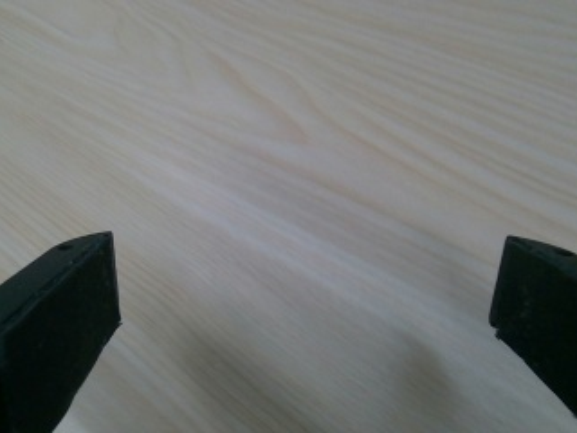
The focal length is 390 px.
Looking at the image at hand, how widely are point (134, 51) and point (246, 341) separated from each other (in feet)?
0.474

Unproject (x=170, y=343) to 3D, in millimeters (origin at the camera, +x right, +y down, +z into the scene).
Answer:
(-36, 38, 116)

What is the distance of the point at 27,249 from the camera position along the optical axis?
13.0cm

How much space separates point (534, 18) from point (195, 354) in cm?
21.3

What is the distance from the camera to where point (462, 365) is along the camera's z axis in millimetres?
115

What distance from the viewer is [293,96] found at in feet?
0.546

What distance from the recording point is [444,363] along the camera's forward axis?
115 mm

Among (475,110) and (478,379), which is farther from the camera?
(475,110)

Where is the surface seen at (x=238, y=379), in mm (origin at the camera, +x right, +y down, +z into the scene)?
(-14, 47, 111)

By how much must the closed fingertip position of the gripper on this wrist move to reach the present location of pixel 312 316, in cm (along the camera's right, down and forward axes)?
(0.5, 2.4, 0.8)

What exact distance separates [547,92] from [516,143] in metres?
0.034

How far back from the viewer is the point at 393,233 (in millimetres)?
135

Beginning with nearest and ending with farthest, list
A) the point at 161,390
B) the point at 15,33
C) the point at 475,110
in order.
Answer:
the point at 161,390, the point at 475,110, the point at 15,33

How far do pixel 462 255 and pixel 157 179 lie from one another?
4.33 inches

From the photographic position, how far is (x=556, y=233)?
136mm

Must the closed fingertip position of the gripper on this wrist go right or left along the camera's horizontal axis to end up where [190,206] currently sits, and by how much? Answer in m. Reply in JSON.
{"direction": "left", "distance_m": 0.037}

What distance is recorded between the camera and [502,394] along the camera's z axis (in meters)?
0.111

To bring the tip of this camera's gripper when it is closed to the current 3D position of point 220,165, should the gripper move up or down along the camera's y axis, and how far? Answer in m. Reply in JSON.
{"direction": "up", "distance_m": 0.026}

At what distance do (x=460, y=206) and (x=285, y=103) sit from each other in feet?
0.258

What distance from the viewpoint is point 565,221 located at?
0.139 meters

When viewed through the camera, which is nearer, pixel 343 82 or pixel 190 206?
pixel 190 206

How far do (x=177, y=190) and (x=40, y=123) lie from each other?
0.071m

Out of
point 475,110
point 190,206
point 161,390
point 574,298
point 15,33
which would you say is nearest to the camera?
point 574,298

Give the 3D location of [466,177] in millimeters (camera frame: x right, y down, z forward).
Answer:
(65, -14, 147)

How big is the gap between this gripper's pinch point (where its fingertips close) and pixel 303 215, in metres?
0.026

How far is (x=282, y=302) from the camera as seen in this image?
123 mm

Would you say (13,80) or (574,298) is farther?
(13,80)
